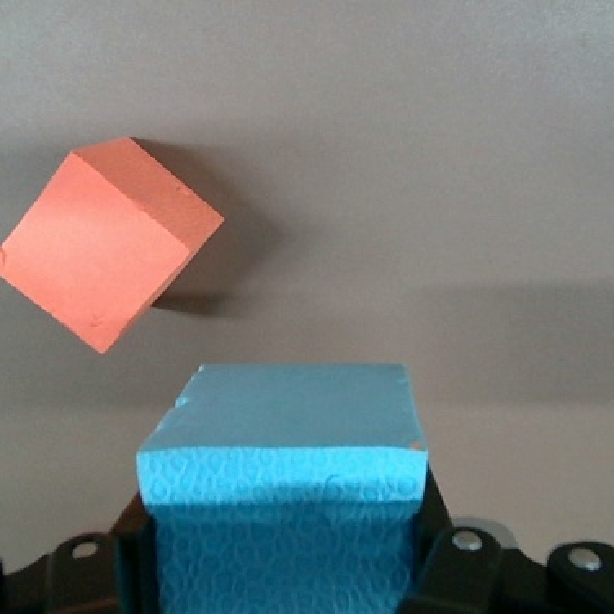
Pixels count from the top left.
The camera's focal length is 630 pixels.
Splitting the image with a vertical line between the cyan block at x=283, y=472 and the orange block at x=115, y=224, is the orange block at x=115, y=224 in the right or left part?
left

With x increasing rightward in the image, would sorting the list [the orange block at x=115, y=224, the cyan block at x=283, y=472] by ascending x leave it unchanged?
yes

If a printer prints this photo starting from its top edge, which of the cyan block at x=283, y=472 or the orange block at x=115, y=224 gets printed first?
the orange block

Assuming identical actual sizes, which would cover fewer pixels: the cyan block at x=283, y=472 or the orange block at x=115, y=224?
the orange block

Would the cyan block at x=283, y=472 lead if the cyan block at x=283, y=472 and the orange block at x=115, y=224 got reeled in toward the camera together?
yes

